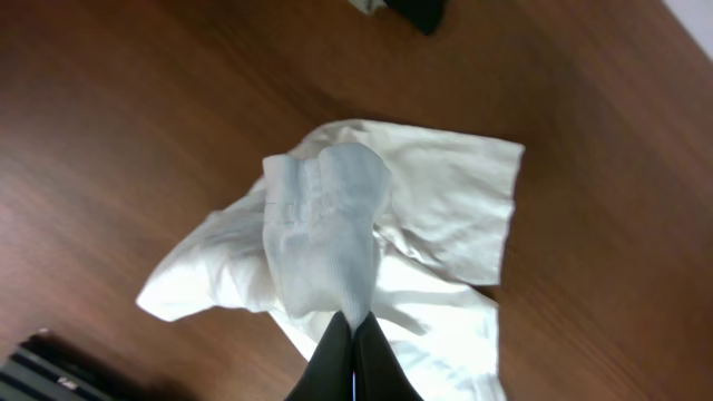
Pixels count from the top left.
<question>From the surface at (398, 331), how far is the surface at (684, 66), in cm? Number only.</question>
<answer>51.3</answer>
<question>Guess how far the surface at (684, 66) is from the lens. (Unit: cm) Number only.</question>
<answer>47.7</answer>
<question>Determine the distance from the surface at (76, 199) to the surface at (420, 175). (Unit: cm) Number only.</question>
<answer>34.4</answer>
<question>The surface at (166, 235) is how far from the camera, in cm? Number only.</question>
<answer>35.6</answer>
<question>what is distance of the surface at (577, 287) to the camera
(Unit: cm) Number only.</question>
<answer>46.1</answer>
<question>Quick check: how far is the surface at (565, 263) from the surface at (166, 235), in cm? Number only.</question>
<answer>46.5</answer>
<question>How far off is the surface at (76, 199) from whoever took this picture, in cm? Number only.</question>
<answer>33.8</answer>
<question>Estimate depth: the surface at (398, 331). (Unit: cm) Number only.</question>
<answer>40.4</answer>
